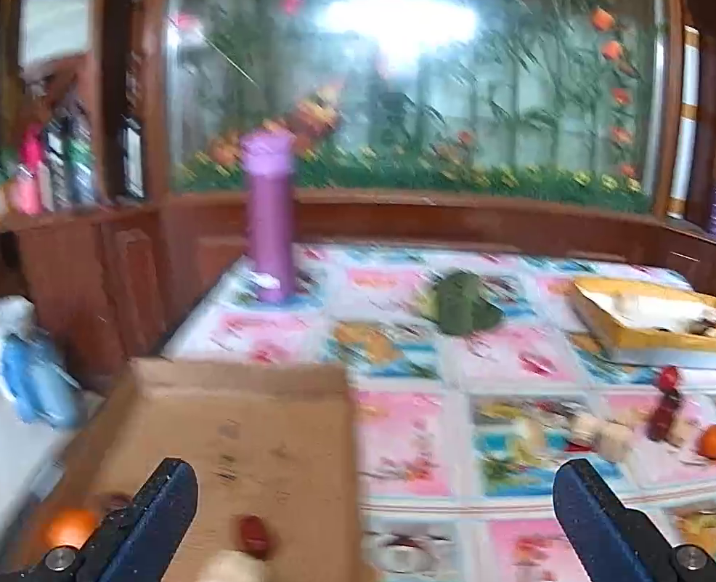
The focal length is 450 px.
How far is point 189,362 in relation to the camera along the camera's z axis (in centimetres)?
38.8

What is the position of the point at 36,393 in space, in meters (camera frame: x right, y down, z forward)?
(-1.217, 0.350, 1.330)

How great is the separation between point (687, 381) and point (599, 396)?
0.466ft

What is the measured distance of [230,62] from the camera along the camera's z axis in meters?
1.336

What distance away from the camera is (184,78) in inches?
53.61

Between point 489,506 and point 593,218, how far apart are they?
1.360m

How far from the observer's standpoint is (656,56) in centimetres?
120.0

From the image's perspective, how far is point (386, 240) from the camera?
1427 millimetres

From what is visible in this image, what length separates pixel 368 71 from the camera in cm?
133.7

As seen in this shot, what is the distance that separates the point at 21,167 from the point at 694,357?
2191mm

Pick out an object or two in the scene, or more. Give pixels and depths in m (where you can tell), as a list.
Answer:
- shallow cardboard tray (263,410): 0.379 m
- red date (253,535): 0.235 m
- purple flask (269,213): 0.556 m
- yellow box (669,325)
- pale round fruit (232,579): 0.194 m

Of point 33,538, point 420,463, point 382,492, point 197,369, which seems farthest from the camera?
point 197,369

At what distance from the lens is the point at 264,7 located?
4.110ft

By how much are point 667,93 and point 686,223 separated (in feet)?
1.704

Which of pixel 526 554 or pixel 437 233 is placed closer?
pixel 526 554

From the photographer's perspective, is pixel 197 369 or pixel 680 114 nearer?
pixel 197 369

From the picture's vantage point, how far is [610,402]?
387 millimetres

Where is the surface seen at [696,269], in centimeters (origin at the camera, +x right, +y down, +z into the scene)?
(124.0, -11.3, 130.3)
